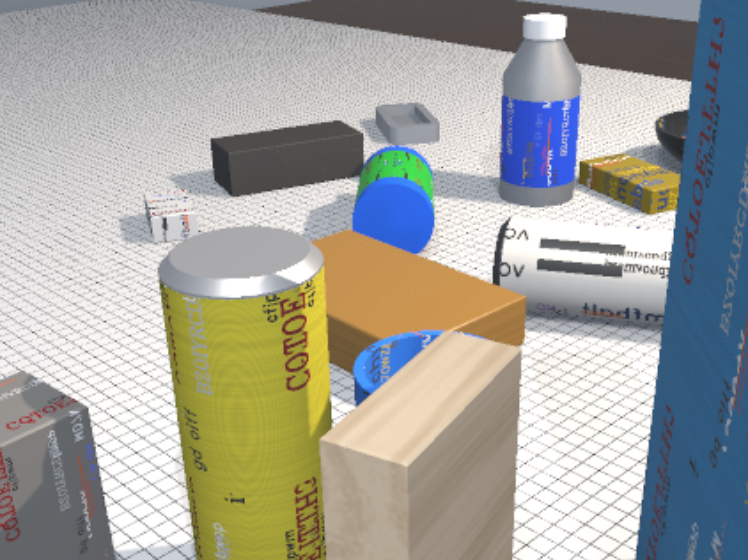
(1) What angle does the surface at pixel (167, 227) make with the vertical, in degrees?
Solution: around 0°
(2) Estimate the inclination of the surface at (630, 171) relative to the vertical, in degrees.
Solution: around 88°
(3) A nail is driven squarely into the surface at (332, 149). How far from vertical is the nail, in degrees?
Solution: around 90°
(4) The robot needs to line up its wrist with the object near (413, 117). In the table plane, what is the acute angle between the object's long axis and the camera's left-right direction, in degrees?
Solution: around 80°
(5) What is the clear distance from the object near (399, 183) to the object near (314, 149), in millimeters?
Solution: around 59 mm
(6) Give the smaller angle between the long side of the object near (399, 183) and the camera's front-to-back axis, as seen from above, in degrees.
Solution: around 3°
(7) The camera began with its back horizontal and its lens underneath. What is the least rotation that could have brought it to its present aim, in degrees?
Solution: around 66°
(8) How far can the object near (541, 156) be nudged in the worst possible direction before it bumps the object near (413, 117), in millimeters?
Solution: around 136 mm
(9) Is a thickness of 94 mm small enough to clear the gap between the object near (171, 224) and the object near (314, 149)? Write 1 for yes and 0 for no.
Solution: 0
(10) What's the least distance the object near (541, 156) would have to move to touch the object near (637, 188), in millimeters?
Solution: around 15 mm
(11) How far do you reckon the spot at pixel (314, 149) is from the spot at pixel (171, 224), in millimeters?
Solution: around 153 mm
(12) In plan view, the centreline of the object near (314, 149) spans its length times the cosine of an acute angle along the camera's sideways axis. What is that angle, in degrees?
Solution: around 25°
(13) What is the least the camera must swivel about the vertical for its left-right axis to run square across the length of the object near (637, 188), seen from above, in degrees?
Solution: around 26°
